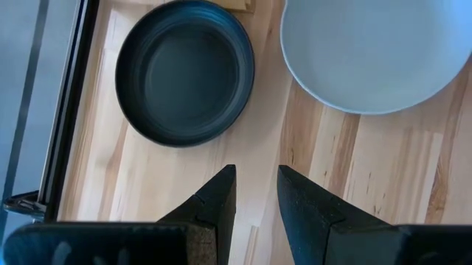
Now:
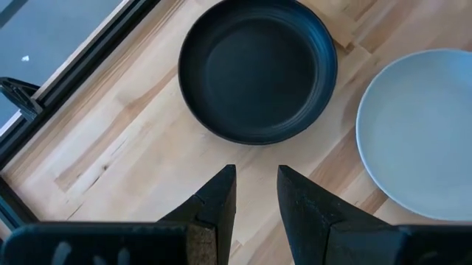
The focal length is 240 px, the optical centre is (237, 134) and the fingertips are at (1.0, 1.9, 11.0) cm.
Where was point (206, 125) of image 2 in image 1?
[172, 144]
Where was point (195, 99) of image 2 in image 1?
[151, 129]
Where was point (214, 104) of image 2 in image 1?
[168, 123]
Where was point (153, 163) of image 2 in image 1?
[150, 199]
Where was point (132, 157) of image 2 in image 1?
[133, 205]
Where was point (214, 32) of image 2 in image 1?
[137, 64]
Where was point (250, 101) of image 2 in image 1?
[195, 103]
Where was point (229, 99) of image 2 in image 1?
[178, 112]
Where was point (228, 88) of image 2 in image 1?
[173, 103]
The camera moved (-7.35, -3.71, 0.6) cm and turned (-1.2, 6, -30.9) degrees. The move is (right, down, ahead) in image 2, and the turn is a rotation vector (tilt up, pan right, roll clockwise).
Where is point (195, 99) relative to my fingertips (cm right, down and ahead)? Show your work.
Match in image 1: (151, 129)
Lens distortion: small
Without the rotation = (151, 129) rotated by (1.2, -6, 30.9) degrees = (139, 72)
Parallax in x = 139 − 195 = -56 px
Pixels from centre = 139 − 237 = -98 px
Depth = (focal length × move right − pixels from centre × move ahead) / parallax = (240 × (-7.35) − (-98) × 0.6) / (-56) = (-1764 − (-58.8)) / (-56) = -1705.2 / (-56) = 30.4 cm
Right of the camera = (x − centre x) × depth / focal length = (195 − 237) × 30.4 / 240 = -5.3 cm
Down from the camera = (y − centre y) × depth / focal length = (99 − 134) × 30.4 / 240 = -4.4 cm
From the fingertips = (right, down, depth) − fingertips = (-5.3, -4.4, 30.4) − (1.0, 1.9, 11.0) = (-6.3, -6.3, 19.4) cm
Between the fingers? no
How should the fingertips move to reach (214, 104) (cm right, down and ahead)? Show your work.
Match in image 1: (168, 123)
Lens distortion: small
Without the rotation = (168, 123) rotated by (1.2, -6, 30.9) degrees = (158, 76)
Parallax in x = 158 − 214 = -56 px
Pixels from centre = 158 − 237 = -79 px
Depth = (focal length × move right − pixels from centre × move ahead) / parallax = (240 × (-7.35) − (-79) × 0.6) / (-56) = (-1764 − (-47.4)) / (-56) = -1716.6 / (-56) = 30.7 cm
Right of the camera = (x − centre x) × depth / focal length = (214 − 237) × 30.7 / 240 = -2.9 cm
Down from the camera = (y − centre y) × depth / focal length = (104 − 134) × 30.7 / 240 = -3.8 cm
From the fingertips = (right, down, depth) − fingertips = (-2.9, -3.8, 30.7) − (1.0, 1.9, 11.0) = (-3.9, -5.7, 19.7) cm
Between the fingers? no
